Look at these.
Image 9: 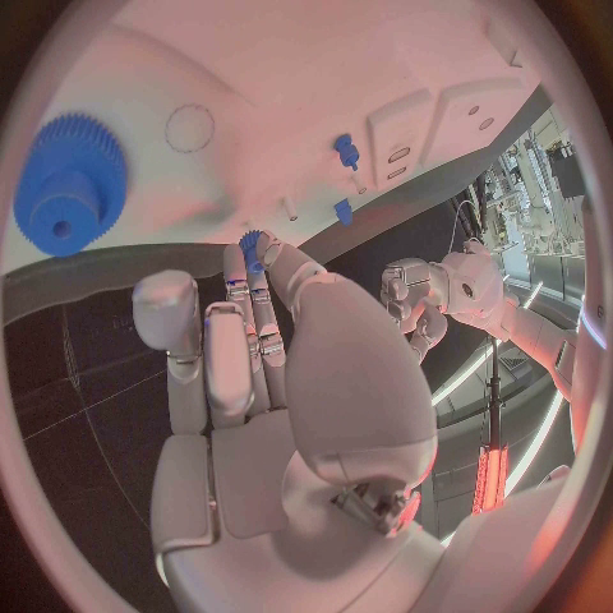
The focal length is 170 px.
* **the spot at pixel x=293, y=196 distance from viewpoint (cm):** 15.5
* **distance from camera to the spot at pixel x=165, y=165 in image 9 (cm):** 6.1
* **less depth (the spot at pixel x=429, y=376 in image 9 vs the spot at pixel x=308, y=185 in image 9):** spot at pixel x=308, y=185 in image 9
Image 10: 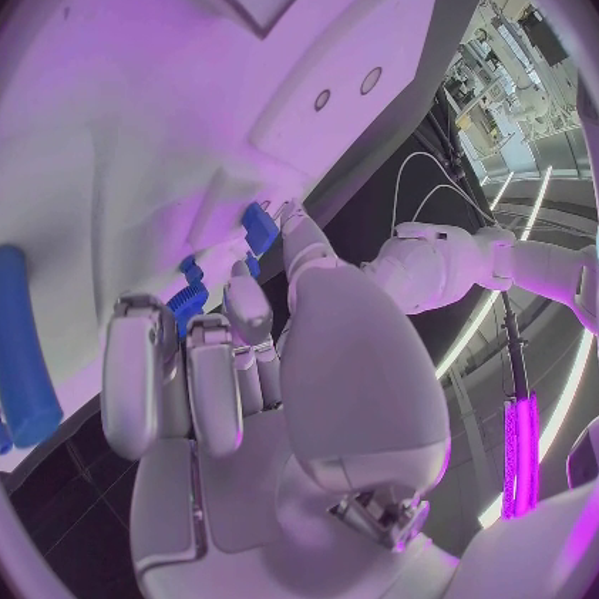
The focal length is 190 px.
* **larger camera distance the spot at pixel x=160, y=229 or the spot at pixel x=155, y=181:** spot at pixel x=160, y=229
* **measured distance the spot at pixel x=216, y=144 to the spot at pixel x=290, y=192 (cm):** 10.6
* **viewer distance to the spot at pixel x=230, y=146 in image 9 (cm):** 7.5
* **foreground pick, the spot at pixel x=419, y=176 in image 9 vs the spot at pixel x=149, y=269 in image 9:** spot at pixel x=149, y=269 in image 9
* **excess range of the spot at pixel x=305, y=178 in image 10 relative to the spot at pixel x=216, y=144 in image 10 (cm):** 10.4
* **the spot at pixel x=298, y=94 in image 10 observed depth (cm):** 7.4
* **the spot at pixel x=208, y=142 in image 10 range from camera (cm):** 6.9
